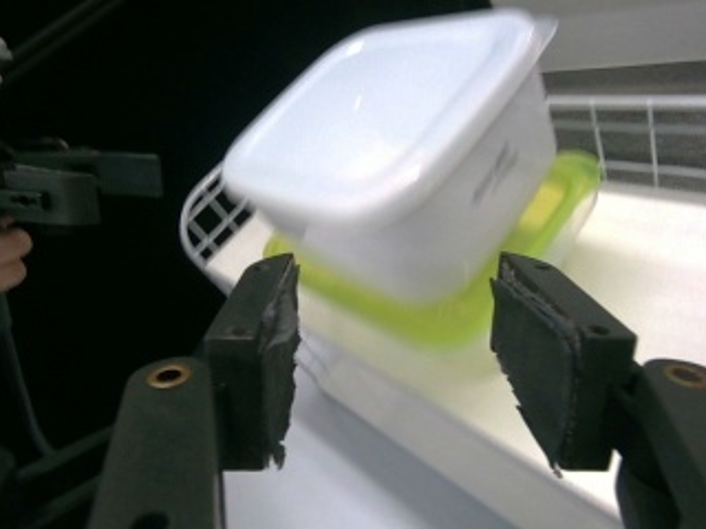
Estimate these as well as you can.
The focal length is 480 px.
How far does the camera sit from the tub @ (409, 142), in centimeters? 17.1 cm
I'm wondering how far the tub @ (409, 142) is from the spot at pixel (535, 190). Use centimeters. 7.3 cm
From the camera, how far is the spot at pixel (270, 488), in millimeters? 464 mm
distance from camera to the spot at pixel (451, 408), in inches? 8.3 in
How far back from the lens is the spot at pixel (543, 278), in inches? 3.6 in
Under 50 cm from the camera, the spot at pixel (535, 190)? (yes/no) yes
